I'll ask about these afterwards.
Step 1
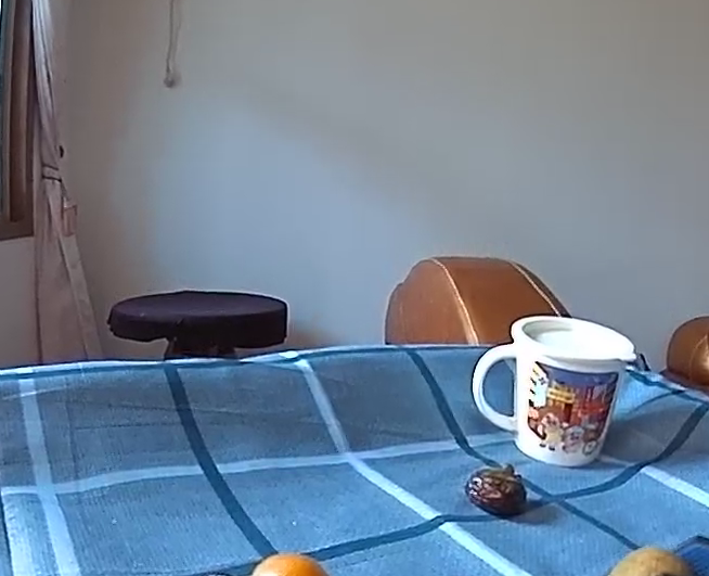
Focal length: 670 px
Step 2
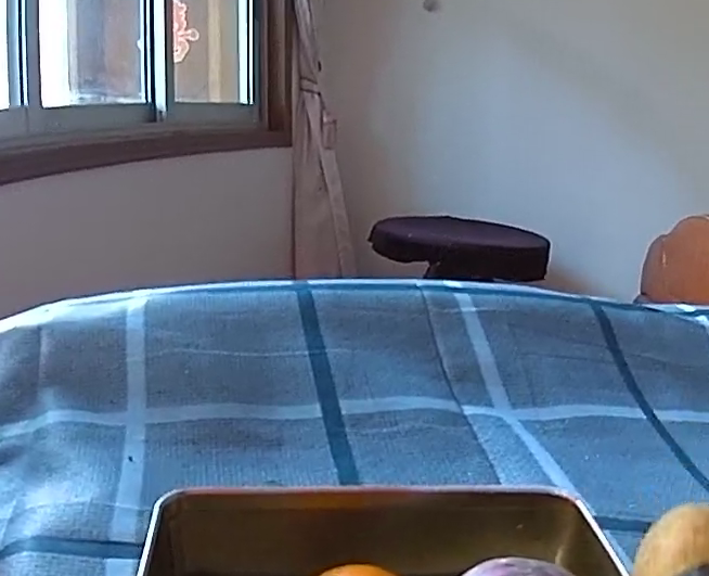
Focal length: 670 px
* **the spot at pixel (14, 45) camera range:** 4 ft
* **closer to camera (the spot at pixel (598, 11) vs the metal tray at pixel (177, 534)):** The metal tray at pixel (177, 534)
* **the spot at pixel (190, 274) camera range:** 6 ft
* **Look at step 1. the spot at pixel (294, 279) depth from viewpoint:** 9 ft
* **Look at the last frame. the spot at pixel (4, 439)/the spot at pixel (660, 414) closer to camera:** The spot at pixel (4, 439)
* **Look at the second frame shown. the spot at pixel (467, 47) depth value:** 8 ft
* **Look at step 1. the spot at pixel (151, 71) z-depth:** 8 ft
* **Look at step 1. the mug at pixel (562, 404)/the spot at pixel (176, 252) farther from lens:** The spot at pixel (176, 252)
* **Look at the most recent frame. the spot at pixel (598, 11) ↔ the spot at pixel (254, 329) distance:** 8 ft
